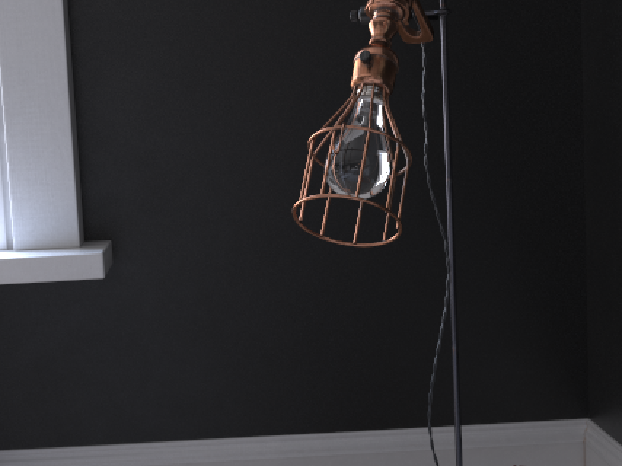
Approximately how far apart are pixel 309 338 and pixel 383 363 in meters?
0.22

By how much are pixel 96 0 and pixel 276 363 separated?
3.69 ft

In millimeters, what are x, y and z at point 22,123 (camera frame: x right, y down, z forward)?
(-765, -293, 3384)

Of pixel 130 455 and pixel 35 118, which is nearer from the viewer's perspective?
pixel 35 118

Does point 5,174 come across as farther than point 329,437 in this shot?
No

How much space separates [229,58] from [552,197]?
0.97 meters

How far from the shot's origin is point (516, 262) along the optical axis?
3.67 meters

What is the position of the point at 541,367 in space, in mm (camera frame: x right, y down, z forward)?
(644, 381, 3710)

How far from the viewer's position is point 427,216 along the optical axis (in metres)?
3.64

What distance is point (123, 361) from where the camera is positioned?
3613mm

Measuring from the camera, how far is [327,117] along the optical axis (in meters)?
3.59

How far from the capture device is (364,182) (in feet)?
6.84

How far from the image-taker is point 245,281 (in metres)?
3.62

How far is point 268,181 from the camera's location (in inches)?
141

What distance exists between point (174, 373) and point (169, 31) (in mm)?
955

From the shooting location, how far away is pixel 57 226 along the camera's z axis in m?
3.42

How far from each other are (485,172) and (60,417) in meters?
1.38

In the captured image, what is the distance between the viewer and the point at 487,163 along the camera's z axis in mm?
3639

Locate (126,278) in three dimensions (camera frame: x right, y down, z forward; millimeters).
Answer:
(-518, 128, 3589)

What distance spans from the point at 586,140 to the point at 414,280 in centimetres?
60

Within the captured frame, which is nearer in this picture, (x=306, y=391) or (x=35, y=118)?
(x=35, y=118)
